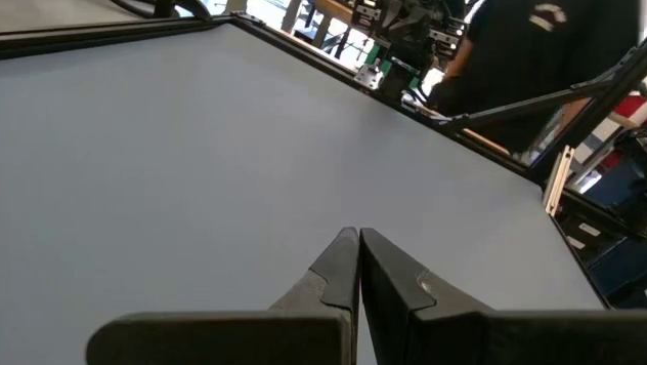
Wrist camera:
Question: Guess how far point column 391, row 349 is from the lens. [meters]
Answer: 0.07 meters

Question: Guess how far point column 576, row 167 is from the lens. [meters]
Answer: 0.71 meters

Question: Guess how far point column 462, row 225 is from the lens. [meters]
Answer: 0.46 meters

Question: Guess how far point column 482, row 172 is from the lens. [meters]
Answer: 0.66 meters

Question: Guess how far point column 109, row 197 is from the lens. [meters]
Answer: 0.26 meters

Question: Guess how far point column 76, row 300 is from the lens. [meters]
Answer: 0.19 meters

